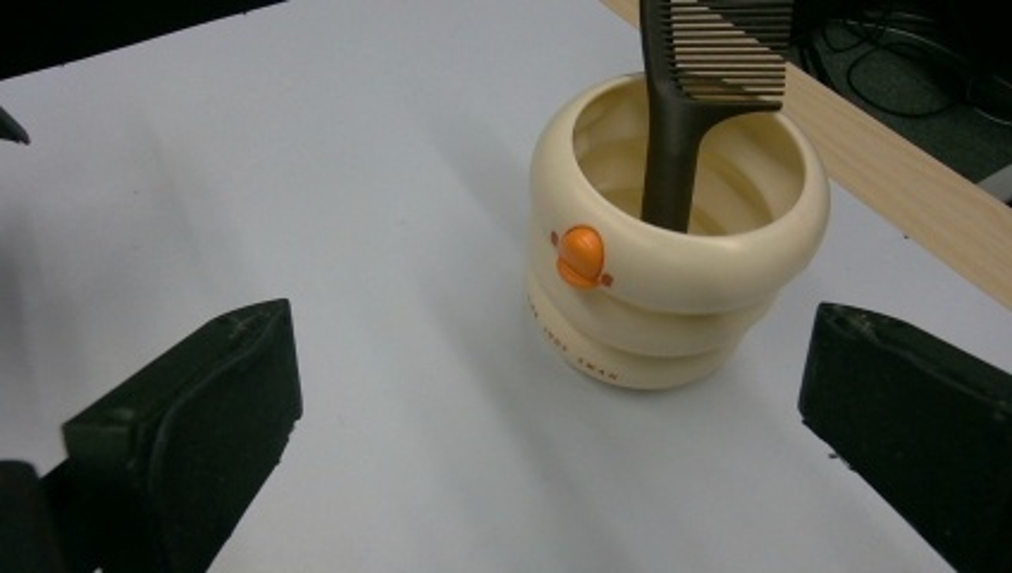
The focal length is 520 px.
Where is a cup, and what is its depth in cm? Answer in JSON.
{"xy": [652, 294], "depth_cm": 16.2}
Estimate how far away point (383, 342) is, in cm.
24.6
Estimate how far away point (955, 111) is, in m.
1.30
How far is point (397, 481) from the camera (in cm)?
21.2
